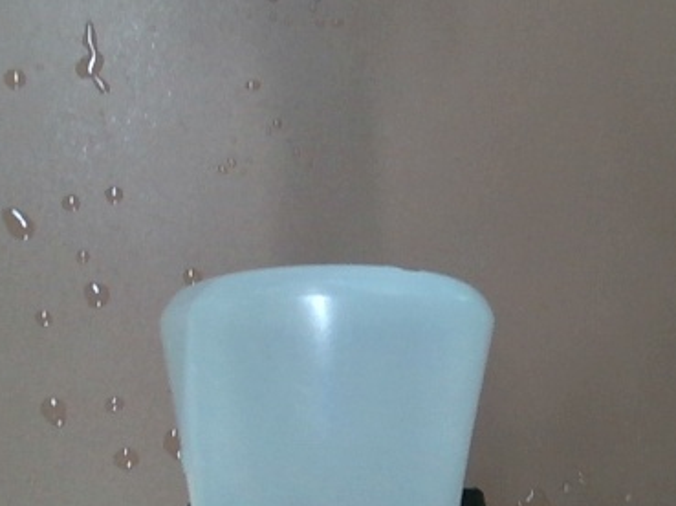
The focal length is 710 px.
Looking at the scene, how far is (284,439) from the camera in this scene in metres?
0.126

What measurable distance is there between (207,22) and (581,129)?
216 mm

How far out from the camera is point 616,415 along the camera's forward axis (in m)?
0.407

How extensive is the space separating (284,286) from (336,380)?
0.019 m

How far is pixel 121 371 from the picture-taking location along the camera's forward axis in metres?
0.370

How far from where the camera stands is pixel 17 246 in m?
0.363

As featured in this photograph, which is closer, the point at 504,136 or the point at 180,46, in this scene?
the point at 180,46

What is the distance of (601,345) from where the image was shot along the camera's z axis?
0.406 metres

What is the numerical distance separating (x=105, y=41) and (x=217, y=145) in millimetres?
76

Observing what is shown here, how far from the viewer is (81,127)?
1.207 ft

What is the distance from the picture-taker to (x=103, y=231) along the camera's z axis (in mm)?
369

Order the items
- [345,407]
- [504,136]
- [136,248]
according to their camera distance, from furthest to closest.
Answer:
[504,136]
[136,248]
[345,407]

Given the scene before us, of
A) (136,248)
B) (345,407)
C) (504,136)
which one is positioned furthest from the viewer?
(504,136)

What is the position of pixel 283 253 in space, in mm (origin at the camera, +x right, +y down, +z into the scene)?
(-29, 1, 381)

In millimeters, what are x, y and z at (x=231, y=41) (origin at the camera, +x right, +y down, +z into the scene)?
(-55, -111, 377)

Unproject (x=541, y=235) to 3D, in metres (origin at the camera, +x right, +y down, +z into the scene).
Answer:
(0.117, -0.010, 0.401)

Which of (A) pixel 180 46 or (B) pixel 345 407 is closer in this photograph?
(B) pixel 345 407

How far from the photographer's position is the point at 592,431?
0.405 meters

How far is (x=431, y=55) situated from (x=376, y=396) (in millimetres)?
302

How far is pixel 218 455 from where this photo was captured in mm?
132

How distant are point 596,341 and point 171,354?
1.053ft

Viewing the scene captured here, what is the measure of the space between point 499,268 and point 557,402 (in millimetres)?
86

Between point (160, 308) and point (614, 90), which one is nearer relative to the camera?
point (160, 308)
